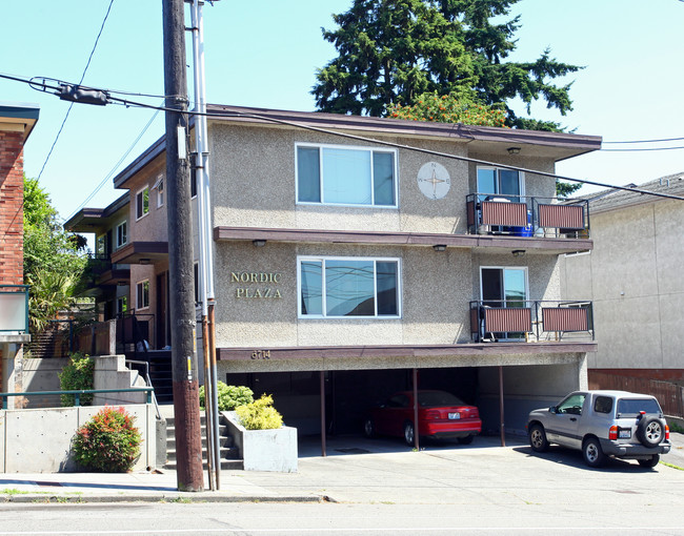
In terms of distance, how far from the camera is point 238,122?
65.9 feet

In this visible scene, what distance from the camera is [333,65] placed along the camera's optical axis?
4134 cm

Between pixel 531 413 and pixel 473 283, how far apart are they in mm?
3912

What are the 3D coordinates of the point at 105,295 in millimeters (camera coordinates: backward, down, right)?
(-32031, 1077, -9124)

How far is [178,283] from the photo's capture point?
1321cm

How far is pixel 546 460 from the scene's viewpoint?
2033 cm

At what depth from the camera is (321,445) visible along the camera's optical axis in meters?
21.8

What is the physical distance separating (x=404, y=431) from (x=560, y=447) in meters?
4.14

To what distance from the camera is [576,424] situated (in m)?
19.9

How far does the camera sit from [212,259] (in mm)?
18359

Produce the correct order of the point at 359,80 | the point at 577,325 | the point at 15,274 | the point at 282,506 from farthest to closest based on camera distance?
the point at 359,80
the point at 577,325
the point at 15,274
the point at 282,506

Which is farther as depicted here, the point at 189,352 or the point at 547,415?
the point at 547,415

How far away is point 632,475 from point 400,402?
6.74m

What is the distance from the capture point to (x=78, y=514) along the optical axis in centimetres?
1116

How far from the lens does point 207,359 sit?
13.7m

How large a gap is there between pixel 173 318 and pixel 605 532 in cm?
717

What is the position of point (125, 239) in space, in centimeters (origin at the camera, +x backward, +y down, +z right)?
(-3097, -108, -807)

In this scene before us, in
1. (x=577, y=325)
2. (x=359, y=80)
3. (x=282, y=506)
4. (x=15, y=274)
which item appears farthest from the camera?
(x=359, y=80)

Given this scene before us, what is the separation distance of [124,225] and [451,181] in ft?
45.5

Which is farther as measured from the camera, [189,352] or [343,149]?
[343,149]

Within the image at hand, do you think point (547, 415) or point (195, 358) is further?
point (547, 415)

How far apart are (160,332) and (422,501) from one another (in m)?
13.0

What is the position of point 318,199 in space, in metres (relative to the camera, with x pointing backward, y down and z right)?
(-21.25, -1.77, -0.61)
